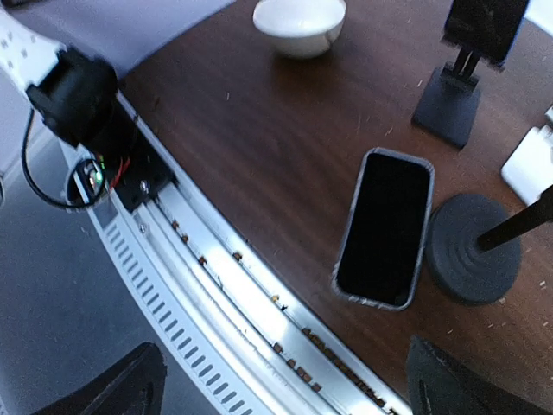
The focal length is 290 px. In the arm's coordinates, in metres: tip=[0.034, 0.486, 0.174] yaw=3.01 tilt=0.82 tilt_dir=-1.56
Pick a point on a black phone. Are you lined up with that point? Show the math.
Black phone: at (482, 26)
Going straight down, the gripper lands at: (311, 337)
Gap right in the picture ≈ 0.188 m
Gap up in the picture ≈ 0.246 m
Picture right, in the arm's axes = (cos(yaw), sin(yaw)) = (cos(3.01), sin(3.01)) = (-0.991, 0.131)
Picture up, in the arm's axes = (-sin(yaw), cos(yaw)) = (-0.131, -0.991)
Move = gap right × picture right + gap up × picture up = 0.188 × (-0.991, 0.131) + 0.246 × (-0.131, -0.991) = (-0.219, -0.219) m
Goal = tip + move = (0.034, 0.486) + (-0.219, -0.219) = (-0.185, 0.267) m
Distance to move = √((-0.219)² + (-0.219)²) = 0.310 m
Lined up (within 0.02 m)? 0.310 ≥ 0.02, so no
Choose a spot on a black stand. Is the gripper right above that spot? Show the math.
Black stand: at (448, 104)
Going straight down, the gripper lands at: (311, 337)
Gap right in the picture ≈ 0.180 m
Gap up in the picture ≈ 0.241 m
Picture right, in the arm's axes = (cos(yaw), sin(yaw)) = (cos(3.01), sin(3.01)) = (-0.991, 0.131)
Picture up, in the arm's axes = (-sin(yaw), cos(yaw)) = (-0.131, -0.991)
Move = gap right × picture right + gap up × picture up = 0.180 × (-0.991, 0.131) + 0.241 × (-0.131, -0.991) = (-0.210, -0.215) m
Goal = tip + move = (0.034, 0.486) + (-0.210, -0.215) = (-0.176, 0.271) m
Distance to move = √((-0.210)² + (-0.215)²) = 0.301 m
Lined up (within 0.02 m)? 0.301 ≥ 0.02, so no
